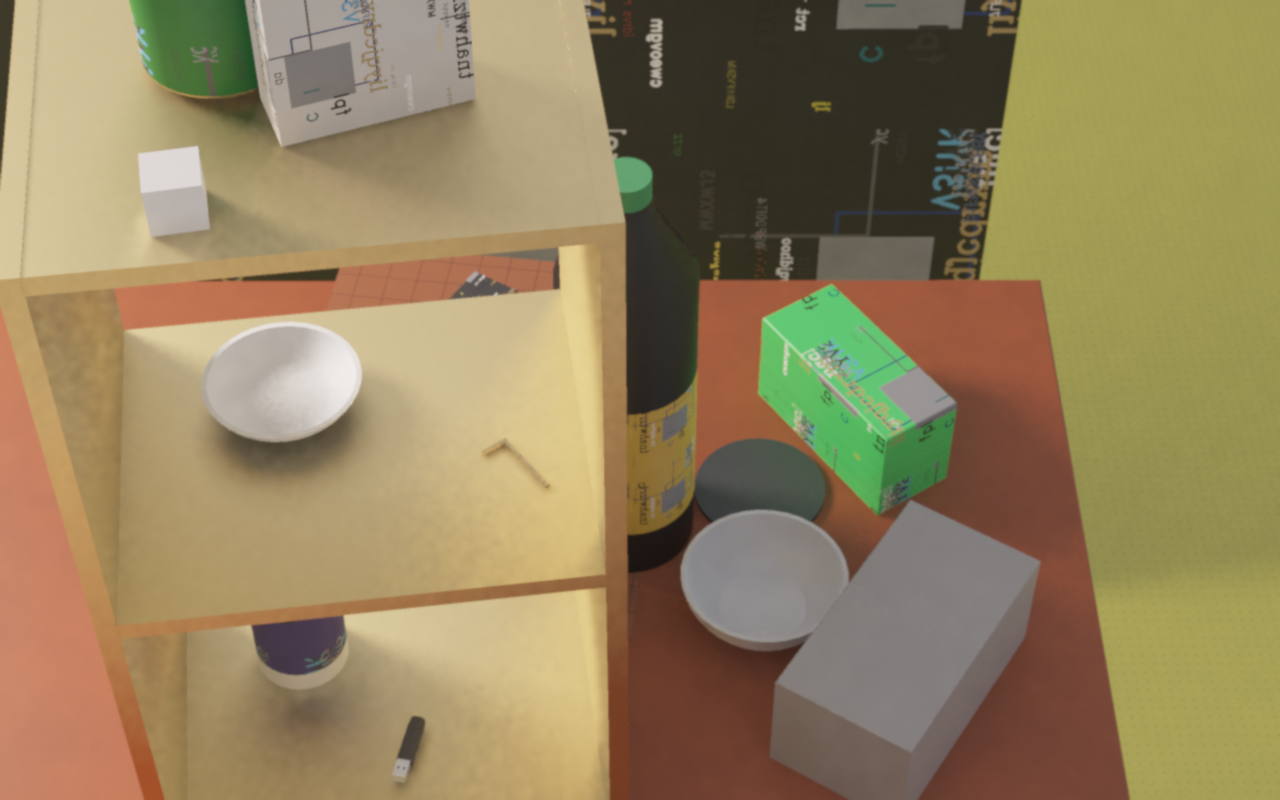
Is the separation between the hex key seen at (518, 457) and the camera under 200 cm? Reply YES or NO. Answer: YES
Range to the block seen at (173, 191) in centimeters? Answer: Around 98 cm
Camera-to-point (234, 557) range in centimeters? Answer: Around 119 cm
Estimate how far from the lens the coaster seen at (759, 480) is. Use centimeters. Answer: Around 156 cm
